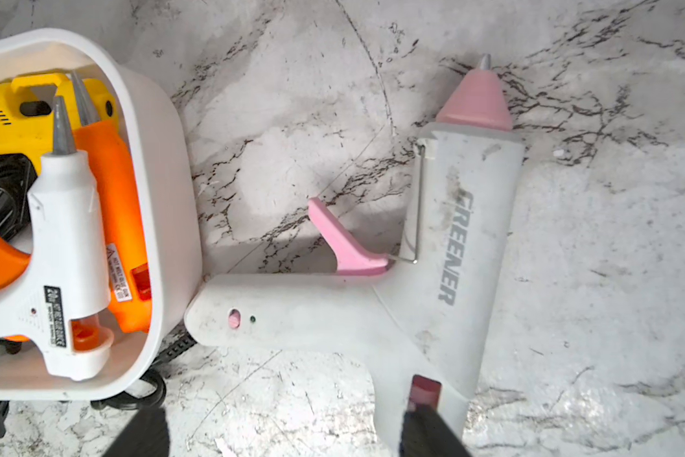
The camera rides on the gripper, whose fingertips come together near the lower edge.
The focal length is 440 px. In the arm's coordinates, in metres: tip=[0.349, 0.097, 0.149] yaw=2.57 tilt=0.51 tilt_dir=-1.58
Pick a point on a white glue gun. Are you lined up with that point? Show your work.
White glue gun: at (397, 311)
Where the gripper would land: (355, 300)
Offset right in the picture ≈ 0.019 m
Offset up in the picture ≈ -0.001 m
Picture right, in the arm's axes = (cos(yaw), sin(yaw)) = (cos(2.57), sin(2.57)) = (-0.841, 0.541)
Picture up, in the arm's axes = (-sin(yaw), cos(yaw)) = (-0.541, -0.841)
Move = offset right × picture right + offset up × picture up = 0.019 × (-0.841, 0.541) + (-0.001) × (-0.541, -0.841) = (-0.015, 0.011) m
New position = tip + move = (0.349, 0.097) + (-0.015, 0.011) = (0.334, 0.108) m
Length of the move = √((-0.015)² + 0.011²) = 0.019 m
Lined up (within 0.02 m)? 0.019 < 0.02, so yes
